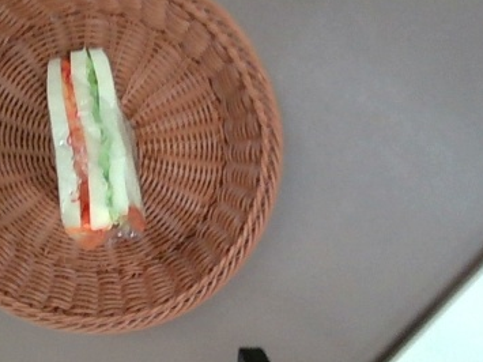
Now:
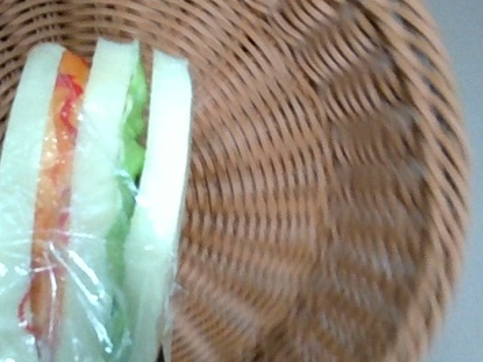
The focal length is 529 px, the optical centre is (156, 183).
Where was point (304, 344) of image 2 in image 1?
[224, 204]
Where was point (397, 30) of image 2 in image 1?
[217, 28]
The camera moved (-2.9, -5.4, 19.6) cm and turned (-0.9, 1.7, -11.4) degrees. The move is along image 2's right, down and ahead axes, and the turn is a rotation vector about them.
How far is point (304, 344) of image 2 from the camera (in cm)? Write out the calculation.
Match in image 1: (224, 204)
Lens distortion: small
With the camera's turn undone = (224, 204) rotated by (0.9, -1.7, 11.4) degrees = (204, 207)
Shift in y = 207 - 344 = -137 px
Pixels from centre = 207 - 183 = 24 px
Depth = (focal length × move down - pixels from centre × move ahead) / shift = (529 × (-5.4) - 24 × 19.6) / (-137) = (-2856.6 - 470.4) / (-137) = -3327 / (-137) = 24.3 cm
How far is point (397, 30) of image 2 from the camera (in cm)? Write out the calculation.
Match in image 1: (217, 28)
Lens distortion: small
With the camera's turn undone = (217, 28) rotated by (0.9, -1.7, 11.4) degrees = (232, 33)
Shift in x = 232 - 397 = -165 px
Pixels from centre = 232 - 156 = 76 px
Depth = (focal length × move right - pixels from centre × move ahead) / shift = (529 × (-2.9) - 76 × 19.6) / (-165) = (-1534.1 - 1489.6) / (-165) = -3023.7 / (-165) = 18.3 cm
